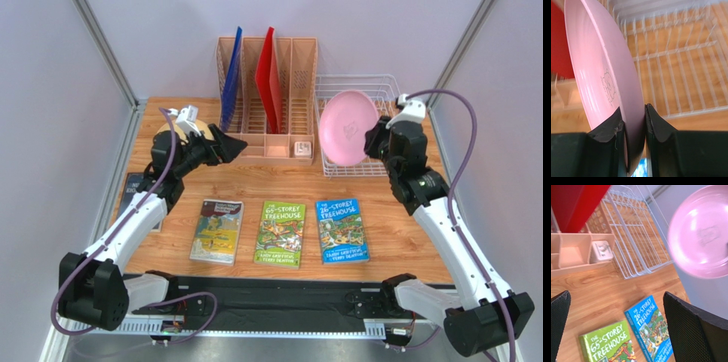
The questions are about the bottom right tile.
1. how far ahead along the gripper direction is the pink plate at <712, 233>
222 mm.
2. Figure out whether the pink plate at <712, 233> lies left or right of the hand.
Right.
